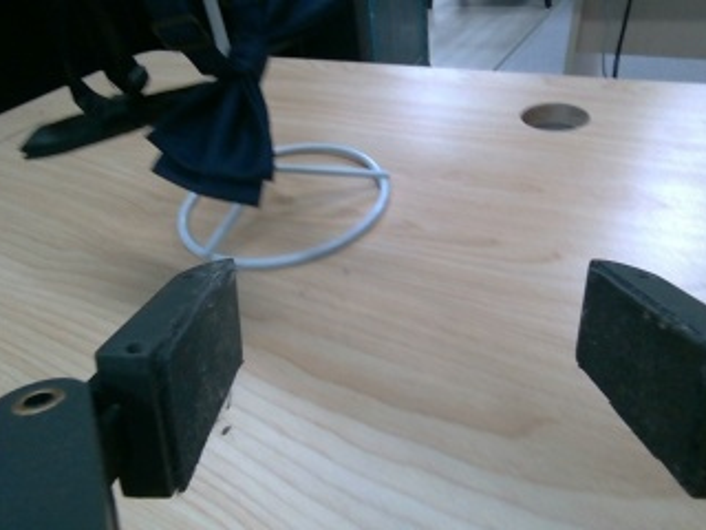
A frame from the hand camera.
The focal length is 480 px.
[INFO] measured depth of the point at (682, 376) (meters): 0.071
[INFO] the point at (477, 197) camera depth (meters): 0.290
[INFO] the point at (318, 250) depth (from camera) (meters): 0.265
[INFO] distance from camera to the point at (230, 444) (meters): 0.188
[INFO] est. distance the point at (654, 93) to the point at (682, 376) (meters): 0.381
